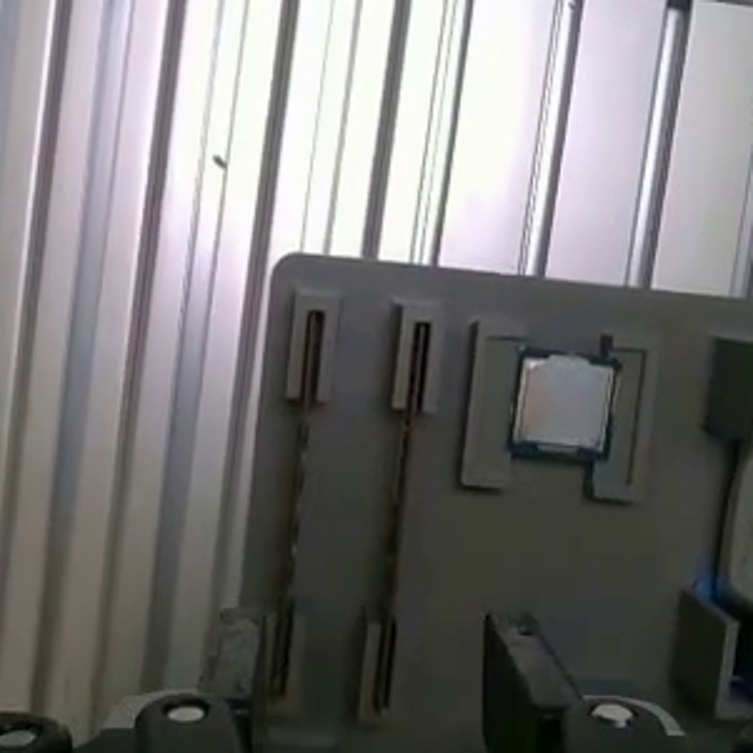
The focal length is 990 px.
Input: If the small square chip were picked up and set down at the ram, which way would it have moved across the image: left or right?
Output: left
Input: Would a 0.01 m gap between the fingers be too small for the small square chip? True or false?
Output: true
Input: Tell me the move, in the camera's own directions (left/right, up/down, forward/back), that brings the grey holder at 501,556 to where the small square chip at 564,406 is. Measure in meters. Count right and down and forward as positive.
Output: +0.019, -0.055, -0.015
